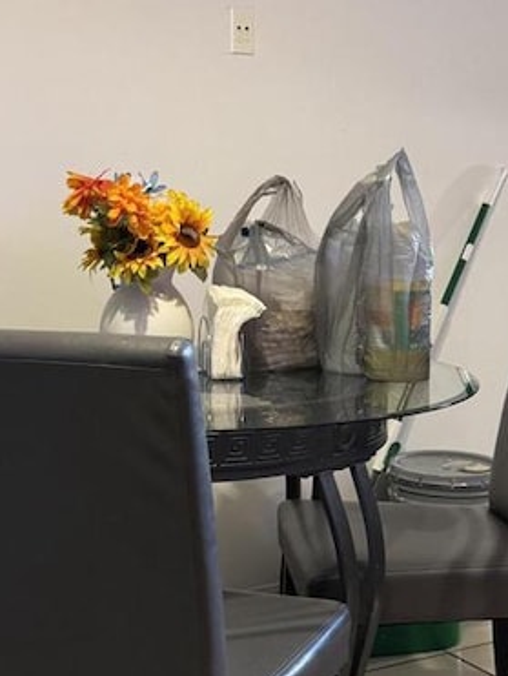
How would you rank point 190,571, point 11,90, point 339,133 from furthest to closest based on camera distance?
point 339,133
point 11,90
point 190,571

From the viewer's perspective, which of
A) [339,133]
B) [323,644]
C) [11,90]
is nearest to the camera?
[323,644]

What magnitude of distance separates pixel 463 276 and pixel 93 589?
2.25 meters

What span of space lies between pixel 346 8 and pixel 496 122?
61 centimetres

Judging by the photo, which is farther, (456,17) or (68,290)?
(456,17)

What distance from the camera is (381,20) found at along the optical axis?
312 cm

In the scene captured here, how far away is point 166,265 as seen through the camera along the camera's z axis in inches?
72.7

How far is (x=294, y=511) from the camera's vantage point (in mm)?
2286

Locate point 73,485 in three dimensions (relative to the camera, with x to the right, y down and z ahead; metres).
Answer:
(-0.20, 0.17, 1.28)

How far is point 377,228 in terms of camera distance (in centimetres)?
194

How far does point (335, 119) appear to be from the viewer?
3.07 metres

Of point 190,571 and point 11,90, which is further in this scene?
point 11,90

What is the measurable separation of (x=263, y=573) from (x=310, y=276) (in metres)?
1.26

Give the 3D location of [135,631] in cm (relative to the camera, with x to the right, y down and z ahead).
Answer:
(-14, 34, 131)

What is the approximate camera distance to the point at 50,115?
266 centimetres

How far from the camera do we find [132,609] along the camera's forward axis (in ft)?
4.29

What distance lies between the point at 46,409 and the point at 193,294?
161 cm

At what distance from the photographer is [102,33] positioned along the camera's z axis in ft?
8.89

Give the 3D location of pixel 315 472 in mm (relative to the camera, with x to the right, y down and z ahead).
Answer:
(93, 203, 1733)

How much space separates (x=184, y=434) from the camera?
1.23m

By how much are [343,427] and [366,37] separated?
5.58 ft

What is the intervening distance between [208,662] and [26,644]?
229 mm

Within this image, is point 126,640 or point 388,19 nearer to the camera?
point 126,640
